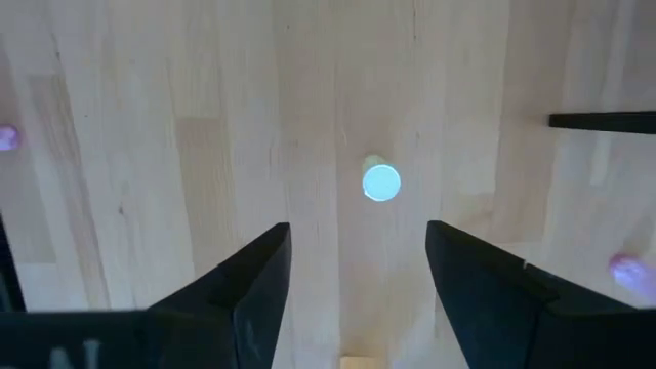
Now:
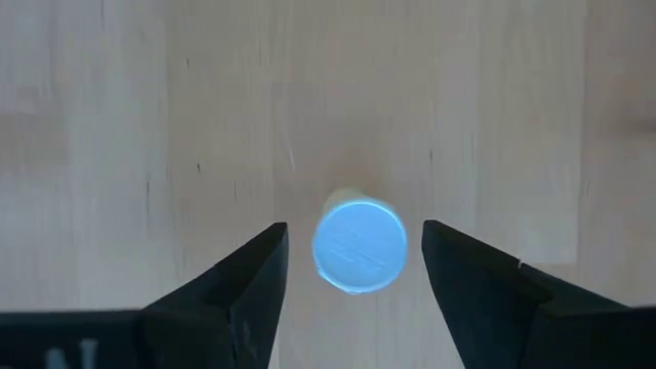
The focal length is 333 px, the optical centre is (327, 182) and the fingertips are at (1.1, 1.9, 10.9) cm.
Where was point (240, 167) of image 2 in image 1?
[318, 143]
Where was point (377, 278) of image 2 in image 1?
[391, 198]
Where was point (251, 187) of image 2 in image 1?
[324, 153]
